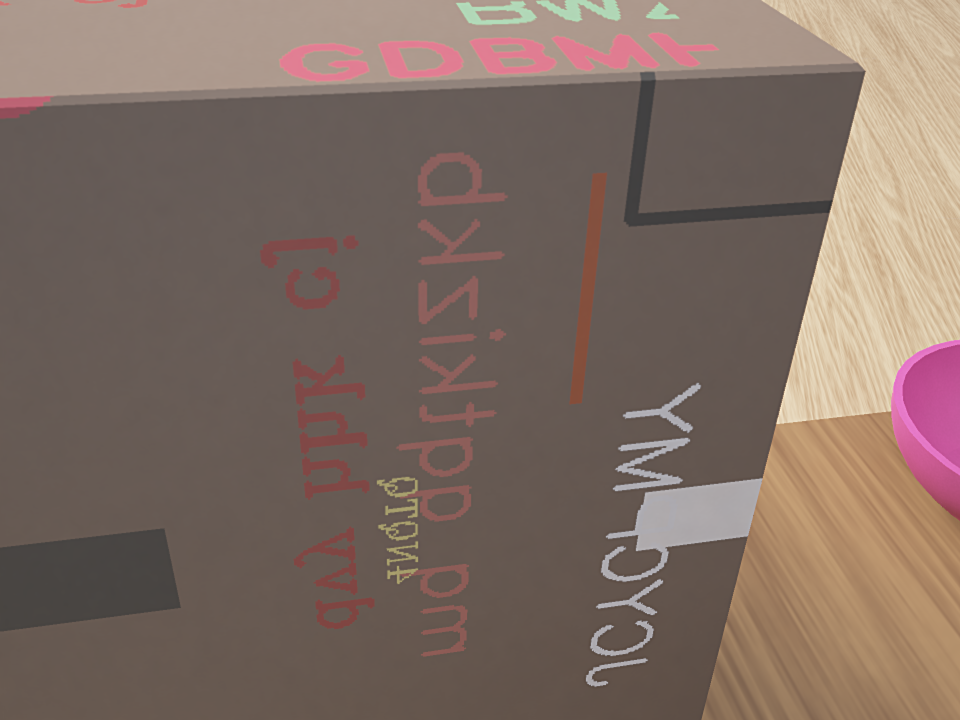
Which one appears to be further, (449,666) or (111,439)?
(449,666)

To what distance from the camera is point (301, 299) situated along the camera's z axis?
0.128 meters

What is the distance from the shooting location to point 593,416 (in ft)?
0.490

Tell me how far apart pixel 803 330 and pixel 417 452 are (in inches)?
13.64

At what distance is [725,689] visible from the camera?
0.292m

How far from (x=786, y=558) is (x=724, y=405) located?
0.203 meters

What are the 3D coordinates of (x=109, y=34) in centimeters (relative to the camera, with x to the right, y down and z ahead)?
(-4.7, -4.1, 12.6)

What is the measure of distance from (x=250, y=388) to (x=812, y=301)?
39.2 centimetres

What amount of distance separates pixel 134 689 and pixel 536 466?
76 millimetres

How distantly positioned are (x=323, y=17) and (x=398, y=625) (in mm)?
96

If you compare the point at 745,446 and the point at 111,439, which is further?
the point at 745,446

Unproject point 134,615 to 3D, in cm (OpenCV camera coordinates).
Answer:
(-5.3, 3.9, 15.3)

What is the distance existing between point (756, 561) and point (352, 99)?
10.36 inches

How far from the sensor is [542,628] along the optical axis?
0.574 feet

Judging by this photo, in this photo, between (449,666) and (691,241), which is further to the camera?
(449,666)

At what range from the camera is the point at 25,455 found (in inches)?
5.23

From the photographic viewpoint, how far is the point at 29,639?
15.2 cm

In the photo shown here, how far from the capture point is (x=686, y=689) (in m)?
0.194

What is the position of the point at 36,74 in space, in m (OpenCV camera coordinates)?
(-0.050, -0.032, 0.114)

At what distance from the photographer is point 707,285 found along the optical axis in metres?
0.140

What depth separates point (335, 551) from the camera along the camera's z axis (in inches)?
6.07
